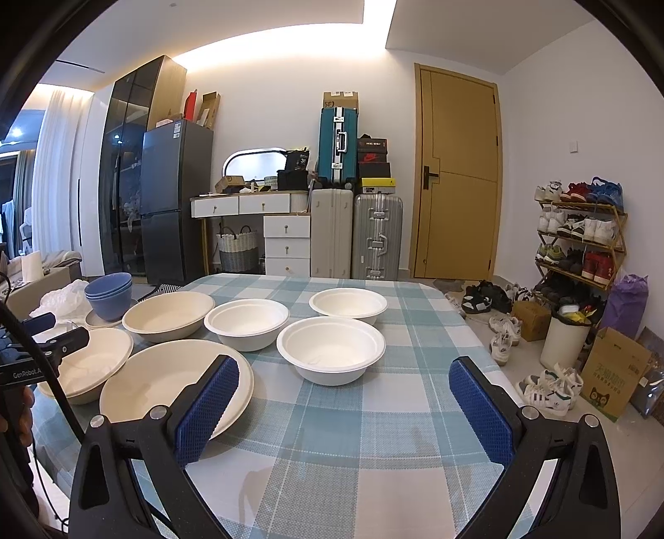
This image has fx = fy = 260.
Looking through the camera, point column 473, row 88 is about 2.27 meters away.
From point column 140, row 254 to point column 196, row 482 it is 2.83 meters.
The Euclidean distance from point column 473, row 88 to point column 533, row 348 measures 3.08 meters.
From the viewpoint of this photo, point column 196, row 482 is 0.14 meters away.
The depth of point column 148, row 281 is 2.10 meters.
